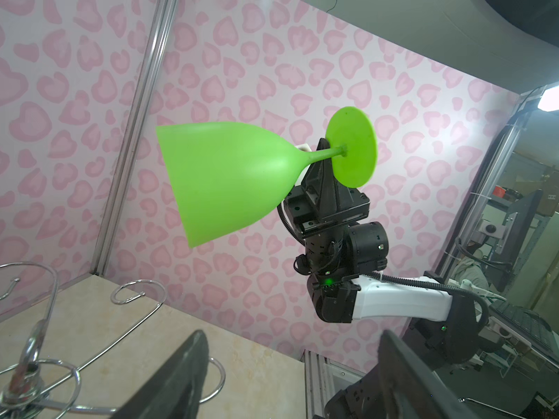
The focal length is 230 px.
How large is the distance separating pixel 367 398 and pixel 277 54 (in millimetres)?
813

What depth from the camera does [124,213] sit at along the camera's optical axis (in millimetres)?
782

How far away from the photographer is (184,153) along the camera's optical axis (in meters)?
0.151

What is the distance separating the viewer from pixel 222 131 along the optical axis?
16.8 cm

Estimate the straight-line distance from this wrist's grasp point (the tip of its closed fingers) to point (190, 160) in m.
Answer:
0.115

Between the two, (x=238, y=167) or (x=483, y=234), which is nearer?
(x=238, y=167)

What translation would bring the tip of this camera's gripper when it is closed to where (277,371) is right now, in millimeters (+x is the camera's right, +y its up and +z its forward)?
(-8, -379, 573)

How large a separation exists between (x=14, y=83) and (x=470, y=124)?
1055mm

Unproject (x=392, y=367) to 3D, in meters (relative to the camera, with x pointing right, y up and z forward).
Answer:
(0.039, -0.051, 0.079)

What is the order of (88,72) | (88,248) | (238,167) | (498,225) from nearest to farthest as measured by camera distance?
(238,167) → (88,72) → (498,225) → (88,248)

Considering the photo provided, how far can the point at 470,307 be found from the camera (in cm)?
36.0

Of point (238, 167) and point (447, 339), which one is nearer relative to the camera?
point (238, 167)

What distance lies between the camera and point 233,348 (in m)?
0.687

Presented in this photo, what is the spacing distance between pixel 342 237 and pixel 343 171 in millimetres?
120

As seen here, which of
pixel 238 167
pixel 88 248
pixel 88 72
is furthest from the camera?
pixel 88 248

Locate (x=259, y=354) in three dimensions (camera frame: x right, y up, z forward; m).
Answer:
(-0.058, -0.401, 0.698)

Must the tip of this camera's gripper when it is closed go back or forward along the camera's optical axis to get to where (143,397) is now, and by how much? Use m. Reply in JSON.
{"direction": "back", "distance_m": 0.029}

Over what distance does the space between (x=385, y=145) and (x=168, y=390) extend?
760mm

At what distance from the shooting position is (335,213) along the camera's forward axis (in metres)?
0.283

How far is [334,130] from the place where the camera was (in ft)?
0.782

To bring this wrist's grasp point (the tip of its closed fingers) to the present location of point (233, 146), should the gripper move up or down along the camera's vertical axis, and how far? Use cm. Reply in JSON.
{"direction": "up", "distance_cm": 9.2}

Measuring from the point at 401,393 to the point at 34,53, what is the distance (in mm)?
692

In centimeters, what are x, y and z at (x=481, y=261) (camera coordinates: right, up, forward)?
(52.0, -12.5, 57.6)

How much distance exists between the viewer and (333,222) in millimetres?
296

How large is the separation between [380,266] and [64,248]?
79.1 cm

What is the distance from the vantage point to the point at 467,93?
654 millimetres

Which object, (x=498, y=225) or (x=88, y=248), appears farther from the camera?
(x=88, y=248)
